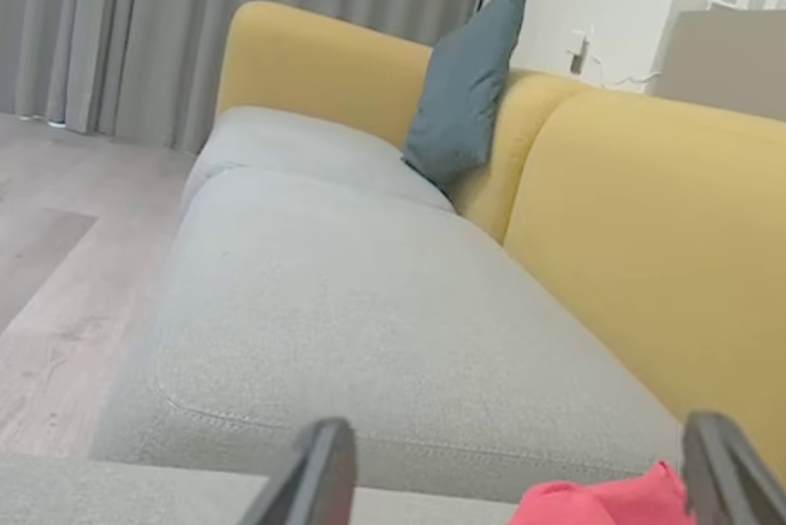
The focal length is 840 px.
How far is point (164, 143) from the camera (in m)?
3.511
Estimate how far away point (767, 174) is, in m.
0.943
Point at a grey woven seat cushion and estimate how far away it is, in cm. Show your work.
Position in the image: (348, 308)
Edge pixels: (150, 311), (614, 359)
Span in pixels = sqrt((614 - 150)^2 + (359 - 311)^2) = 466 px
Physical span: about 52.0 cm
Distance = focal length * physical span / span in pixels = 840 * 52.0 / 466 = 93.7 cm
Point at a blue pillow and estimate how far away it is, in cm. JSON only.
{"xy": [470, 62], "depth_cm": 195.3}
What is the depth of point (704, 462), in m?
0.096
